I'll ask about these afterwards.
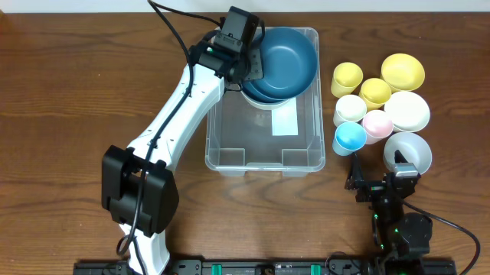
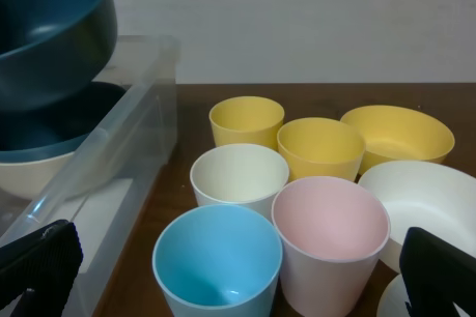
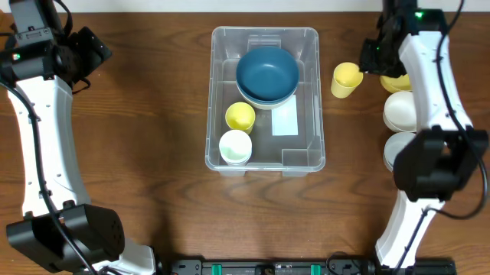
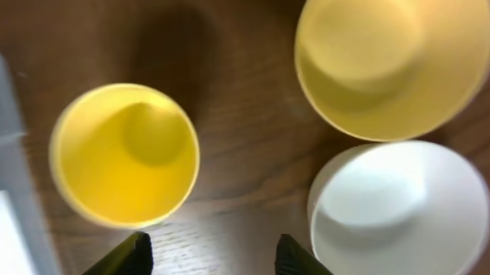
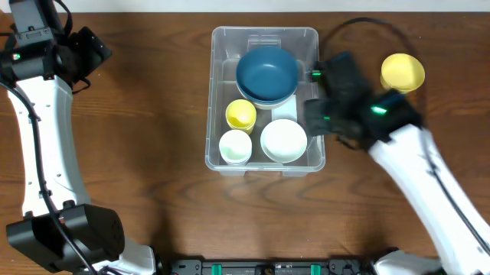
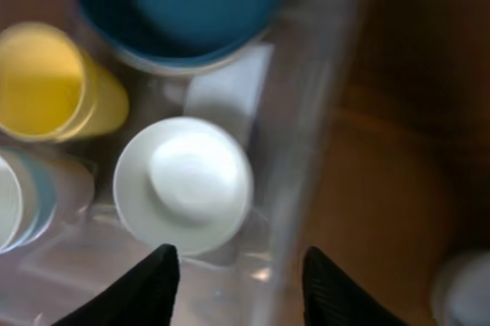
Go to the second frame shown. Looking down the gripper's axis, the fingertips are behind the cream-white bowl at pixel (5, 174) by 19.0 centimeters.
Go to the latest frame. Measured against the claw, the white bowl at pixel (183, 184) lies left.
